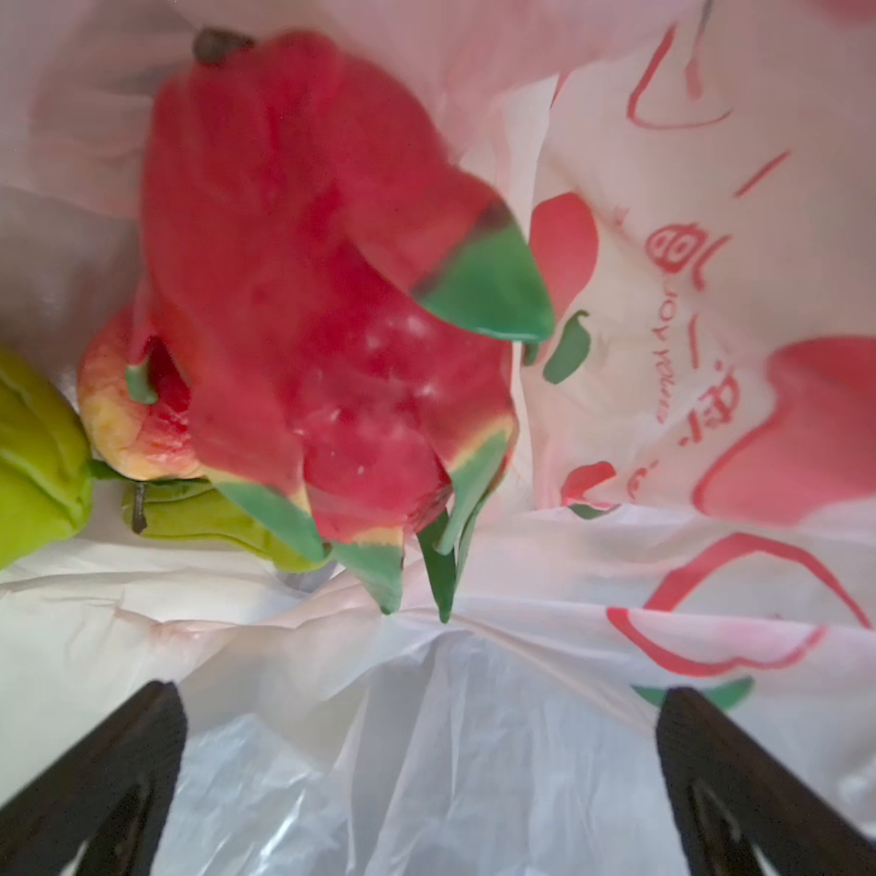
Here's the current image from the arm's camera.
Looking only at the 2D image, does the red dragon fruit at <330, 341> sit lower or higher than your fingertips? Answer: Higher
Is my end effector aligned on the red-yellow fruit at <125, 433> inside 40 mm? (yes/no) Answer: No
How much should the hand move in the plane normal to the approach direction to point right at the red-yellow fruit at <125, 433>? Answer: Left by 88 mm, up by 23 mm
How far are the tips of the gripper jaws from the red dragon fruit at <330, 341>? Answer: 70 mm
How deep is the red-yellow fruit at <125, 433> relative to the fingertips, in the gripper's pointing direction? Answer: 68 mm
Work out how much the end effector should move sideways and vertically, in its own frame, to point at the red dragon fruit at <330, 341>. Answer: Left by 18 mm, up by 60 mm
